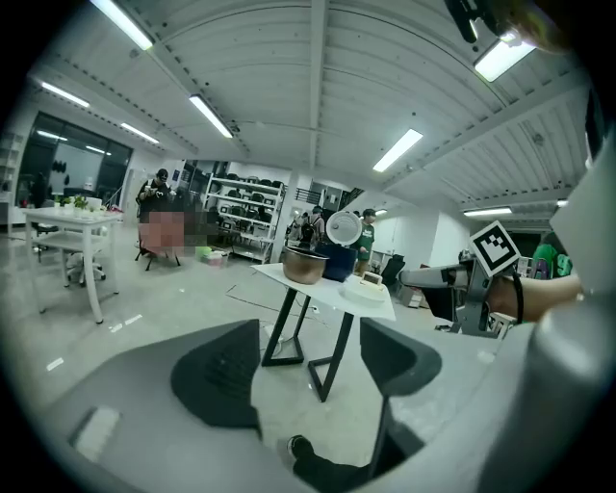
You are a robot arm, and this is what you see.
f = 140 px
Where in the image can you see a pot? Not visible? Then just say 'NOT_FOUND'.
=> (304, 265)
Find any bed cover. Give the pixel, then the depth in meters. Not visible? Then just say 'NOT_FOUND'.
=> NOT_FOUND
